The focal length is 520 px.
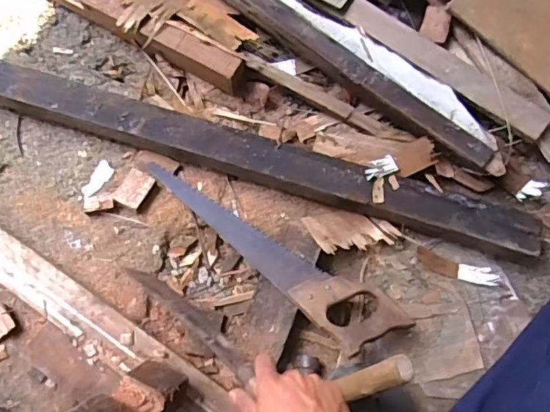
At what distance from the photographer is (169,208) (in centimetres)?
76.8

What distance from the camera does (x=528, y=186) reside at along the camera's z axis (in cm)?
76.7

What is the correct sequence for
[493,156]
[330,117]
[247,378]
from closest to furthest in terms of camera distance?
[247,378]
[493,156]
[330,117]

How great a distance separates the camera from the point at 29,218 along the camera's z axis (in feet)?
2.51

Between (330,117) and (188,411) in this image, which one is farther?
(330,117)

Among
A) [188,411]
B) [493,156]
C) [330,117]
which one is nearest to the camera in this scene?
[188,411]

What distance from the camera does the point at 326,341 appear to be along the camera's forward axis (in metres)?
0.72

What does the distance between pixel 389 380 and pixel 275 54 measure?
0.55 metres

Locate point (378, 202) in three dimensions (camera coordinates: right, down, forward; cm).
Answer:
(14.4, -0.5, 72.2)

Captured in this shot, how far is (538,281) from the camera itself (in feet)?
2.45

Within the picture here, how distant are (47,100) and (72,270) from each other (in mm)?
254

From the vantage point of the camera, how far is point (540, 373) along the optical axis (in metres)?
0.38

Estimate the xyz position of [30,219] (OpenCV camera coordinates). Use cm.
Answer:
(-36.7, 2.0, 76.6)

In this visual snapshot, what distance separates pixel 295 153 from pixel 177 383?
1.127 feet

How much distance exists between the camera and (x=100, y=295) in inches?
28.65

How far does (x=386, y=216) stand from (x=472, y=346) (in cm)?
21.2

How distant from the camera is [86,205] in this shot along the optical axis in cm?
76.1

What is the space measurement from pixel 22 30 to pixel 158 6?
266 mm

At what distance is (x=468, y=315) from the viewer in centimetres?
72.3

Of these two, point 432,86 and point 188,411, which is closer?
point 188,411

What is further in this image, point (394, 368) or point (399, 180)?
point (399, 180)

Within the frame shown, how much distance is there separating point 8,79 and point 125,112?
18.9 cm

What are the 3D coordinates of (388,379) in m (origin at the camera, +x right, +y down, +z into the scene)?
(0.117, 0.179, 0.534)
